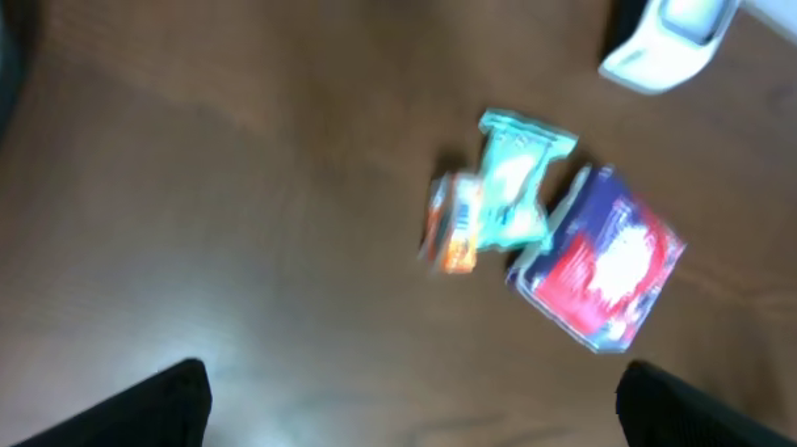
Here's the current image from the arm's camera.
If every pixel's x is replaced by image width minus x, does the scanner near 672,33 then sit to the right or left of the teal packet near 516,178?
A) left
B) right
A)
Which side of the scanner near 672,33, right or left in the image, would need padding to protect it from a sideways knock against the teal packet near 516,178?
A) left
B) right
A)
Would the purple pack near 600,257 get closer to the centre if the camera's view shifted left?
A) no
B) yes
A)
